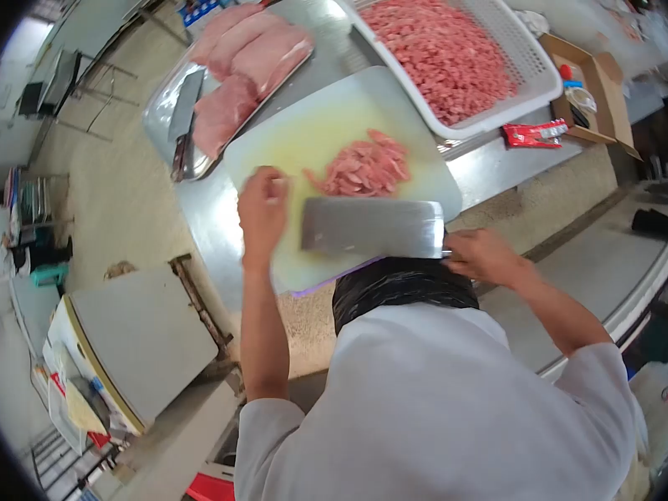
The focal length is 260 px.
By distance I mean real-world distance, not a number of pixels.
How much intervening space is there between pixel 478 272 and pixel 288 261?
35.5 centimetres

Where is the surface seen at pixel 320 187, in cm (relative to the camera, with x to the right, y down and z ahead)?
(-2.5, -11.6, 46.3)

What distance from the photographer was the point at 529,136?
1.304 ft

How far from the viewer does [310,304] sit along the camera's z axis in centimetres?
152.8

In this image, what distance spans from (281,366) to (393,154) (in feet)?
1.355

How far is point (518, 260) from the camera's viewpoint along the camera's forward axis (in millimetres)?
302

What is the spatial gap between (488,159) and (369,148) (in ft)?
0.853

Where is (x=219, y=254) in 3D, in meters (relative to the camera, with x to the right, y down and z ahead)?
(-0.278, 0.011, 0.578)

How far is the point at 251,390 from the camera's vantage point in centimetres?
36.7

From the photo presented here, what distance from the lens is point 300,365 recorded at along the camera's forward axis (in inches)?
63.84

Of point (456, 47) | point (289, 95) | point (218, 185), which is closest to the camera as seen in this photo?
point (456, 47)

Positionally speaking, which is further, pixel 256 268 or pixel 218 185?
pixel 218 185

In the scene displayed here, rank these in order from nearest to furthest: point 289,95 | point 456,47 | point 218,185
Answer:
point 456,47 → point 289,95 → point 218,185

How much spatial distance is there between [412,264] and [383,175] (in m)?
0.249

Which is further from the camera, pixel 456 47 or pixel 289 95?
pixel 289 95

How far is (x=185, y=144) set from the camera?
499 millimetres

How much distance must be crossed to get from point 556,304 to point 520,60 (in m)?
0.499

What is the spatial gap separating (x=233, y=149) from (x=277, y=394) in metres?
0.495

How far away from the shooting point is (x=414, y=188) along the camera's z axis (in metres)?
0.442

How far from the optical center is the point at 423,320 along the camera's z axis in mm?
308

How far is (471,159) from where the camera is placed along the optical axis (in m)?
0.442

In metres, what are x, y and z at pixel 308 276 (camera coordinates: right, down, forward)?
(-0.052, 0.053, 0.518)
